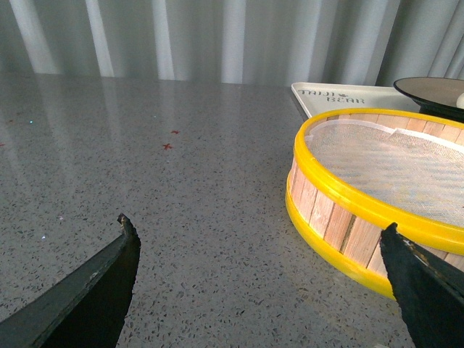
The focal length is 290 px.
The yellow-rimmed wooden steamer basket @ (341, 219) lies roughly 12.7 centimeters from the fingertips.
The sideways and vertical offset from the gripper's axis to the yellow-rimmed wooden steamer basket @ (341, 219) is 6.9 centimeters to the right and 6.3 centimeters down.
